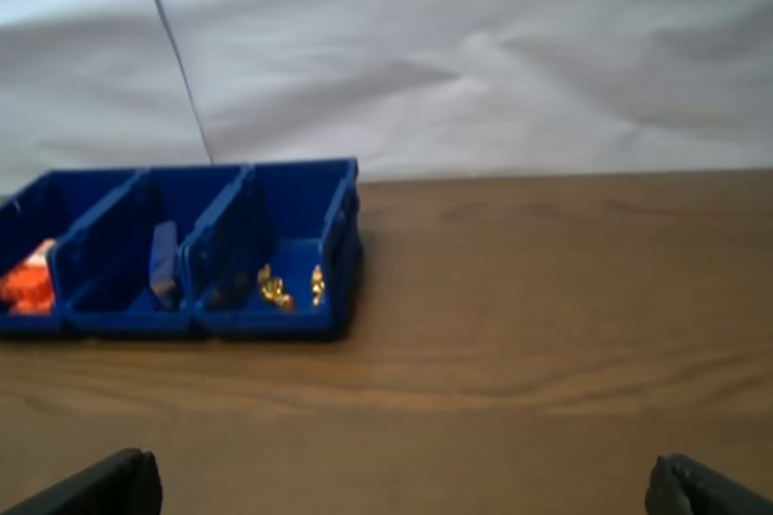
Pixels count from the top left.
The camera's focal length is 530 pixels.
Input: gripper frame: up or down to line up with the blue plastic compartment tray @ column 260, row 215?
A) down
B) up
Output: A)
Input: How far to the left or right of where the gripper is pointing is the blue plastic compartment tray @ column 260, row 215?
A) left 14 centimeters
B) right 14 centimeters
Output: A)
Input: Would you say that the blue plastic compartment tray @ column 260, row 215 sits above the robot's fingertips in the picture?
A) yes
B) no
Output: A)
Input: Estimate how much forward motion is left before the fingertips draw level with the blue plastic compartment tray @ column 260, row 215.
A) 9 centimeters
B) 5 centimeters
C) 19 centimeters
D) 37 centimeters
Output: D)
